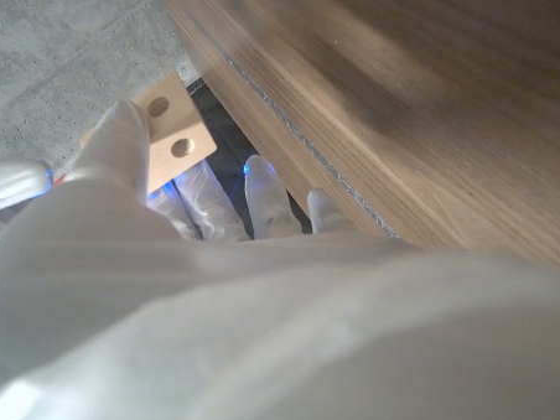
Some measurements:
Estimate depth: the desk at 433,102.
Maybe 16.3 cm.
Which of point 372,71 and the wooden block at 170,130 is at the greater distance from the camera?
Looks like point 372,71.
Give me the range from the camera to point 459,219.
Roughly 20.0 cm from the viewpoint.
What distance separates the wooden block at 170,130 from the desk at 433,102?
About 13.6 cm, straight-line.
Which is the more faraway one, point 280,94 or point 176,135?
Farther: point 280,94
